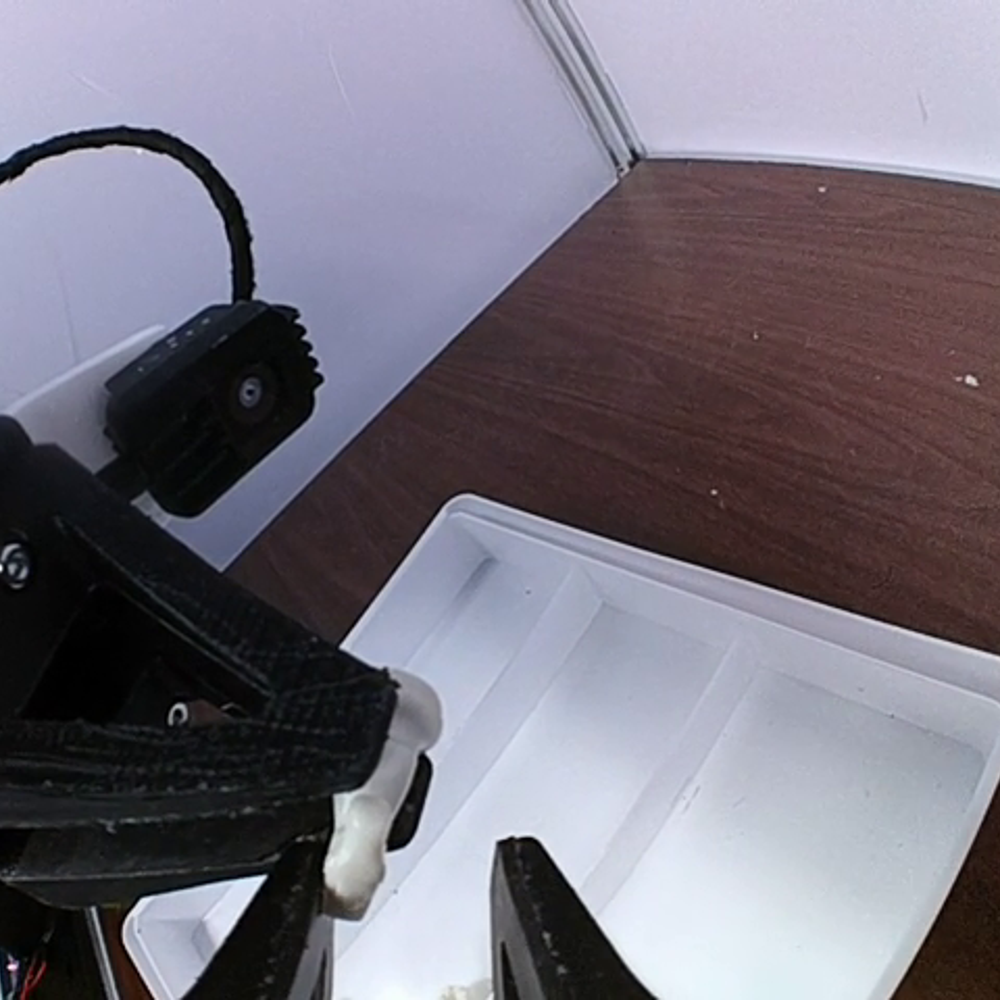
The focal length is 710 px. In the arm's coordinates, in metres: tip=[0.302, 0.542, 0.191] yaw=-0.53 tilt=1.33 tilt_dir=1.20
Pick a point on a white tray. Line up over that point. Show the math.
White tray: pixel (755, 769)
Where the gripper would land: (413, 873)
Error right in the picture: about 0.040 m
Error up in the picture: about 0.069 m
Picture right, in the arm's axes = (cos(yaw), sin(yaw)) = (cos(-0.53), sin(-0.53)) = (0.863, -0.506)
Picture up, in the arm's axes = (-sin(yaw), cos(yaw)) = (0.506, 0.863)
Move = error right * picture right + error up * picture up = 0.040 * (0.863, -0.506) + 0.069 * (0.506, 0.863) = (0.069, 0.039) m
New position = tip + move = (0.302, 0.542) + (0.069, 0.039) = (0.371, 0.581) m
Distance to move = sqrt(0.069^2 + 0.039^2) = 0.079 m
Lined up before moving (within 0.02 m)? 0.079 >= 0.02, so no
